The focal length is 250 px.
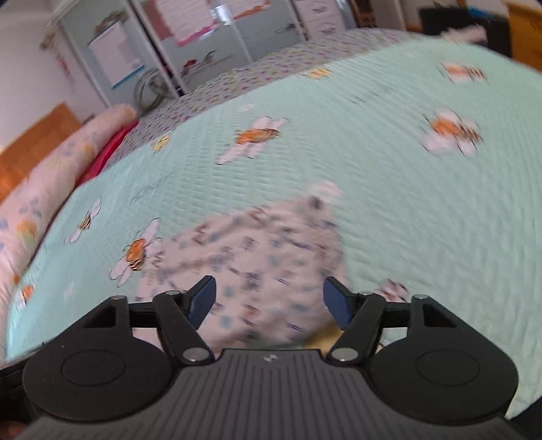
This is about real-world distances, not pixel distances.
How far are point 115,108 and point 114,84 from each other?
99.0 centimetres

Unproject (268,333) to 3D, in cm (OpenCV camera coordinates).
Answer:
(-0.4, 9.4, 19.7)

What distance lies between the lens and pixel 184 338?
63mm

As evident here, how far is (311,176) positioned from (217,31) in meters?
2.237

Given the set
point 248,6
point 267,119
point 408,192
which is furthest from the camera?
point 248,6

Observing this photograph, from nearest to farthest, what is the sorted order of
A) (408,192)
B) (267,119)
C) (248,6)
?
(408,192)
(267,119)
(248,6)

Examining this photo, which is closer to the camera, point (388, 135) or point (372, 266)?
point (372, 266)

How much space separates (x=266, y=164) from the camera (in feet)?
1.394

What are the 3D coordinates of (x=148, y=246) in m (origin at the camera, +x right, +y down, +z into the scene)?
(-0.218, 0.044, 0.403)

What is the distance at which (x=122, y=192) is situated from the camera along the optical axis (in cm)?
63.4

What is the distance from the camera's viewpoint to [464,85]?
1.242 ft

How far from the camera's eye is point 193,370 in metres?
0.051

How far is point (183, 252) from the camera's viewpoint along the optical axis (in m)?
0.308

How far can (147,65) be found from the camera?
184.8cm

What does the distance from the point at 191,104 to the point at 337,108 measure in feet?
2.760

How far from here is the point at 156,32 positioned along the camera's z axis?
164.2cm

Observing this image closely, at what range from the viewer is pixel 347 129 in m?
0.408

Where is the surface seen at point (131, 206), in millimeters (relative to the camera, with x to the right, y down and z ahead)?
(-344, -36, 546)

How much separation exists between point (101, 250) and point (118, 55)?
7.659ft

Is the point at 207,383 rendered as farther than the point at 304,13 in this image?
No

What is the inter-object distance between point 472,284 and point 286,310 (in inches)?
6.84

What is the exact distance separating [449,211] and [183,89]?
2478mm

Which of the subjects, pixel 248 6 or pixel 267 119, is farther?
pixel 248 6
